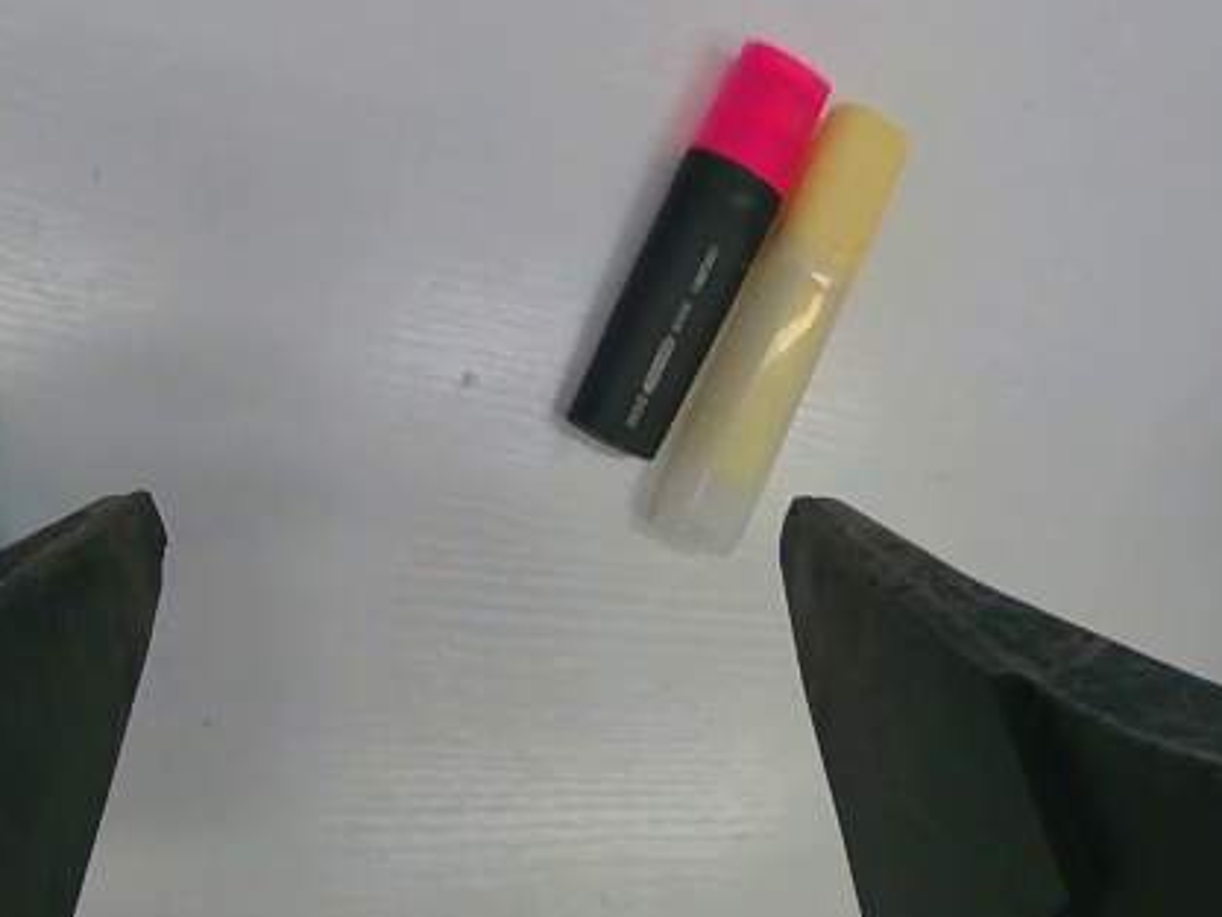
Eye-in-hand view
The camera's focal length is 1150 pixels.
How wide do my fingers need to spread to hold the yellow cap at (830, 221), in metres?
0.022 m wide.

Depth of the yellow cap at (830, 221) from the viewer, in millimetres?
That's 281 mm.

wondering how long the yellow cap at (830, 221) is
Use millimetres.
Approximately 41 mm.

